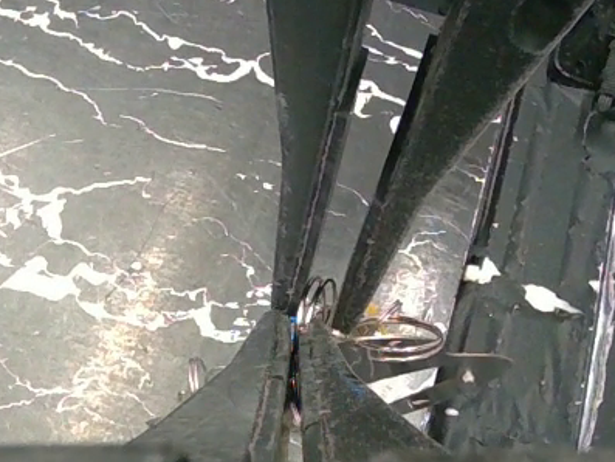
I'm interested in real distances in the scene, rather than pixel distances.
Distance (the spot at (401, 45), the spot at (171, 113)) = 13.3cm
est. distance the spot at (319, 318) to the spot at (50, 259) = 19.7cm
camera depth of the spot at (420, 368) = 30.2cm
distance to the spot at (171, 113) minus distance to the spot at (326, 341) = 21.3cm
sensor-to-spot at (50, 259) distance = 29.7cm
